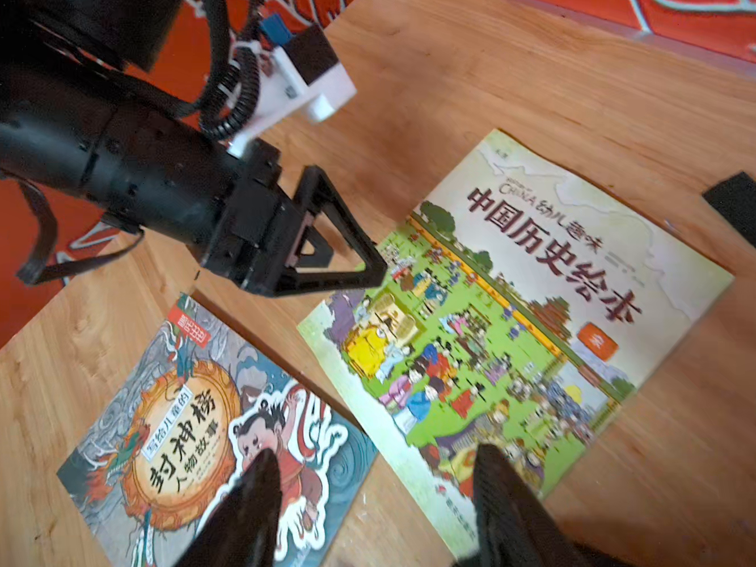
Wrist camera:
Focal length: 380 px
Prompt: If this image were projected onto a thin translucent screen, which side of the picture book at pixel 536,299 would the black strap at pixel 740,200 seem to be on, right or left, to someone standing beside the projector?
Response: right

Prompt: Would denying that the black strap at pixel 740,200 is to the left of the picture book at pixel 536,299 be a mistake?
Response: no

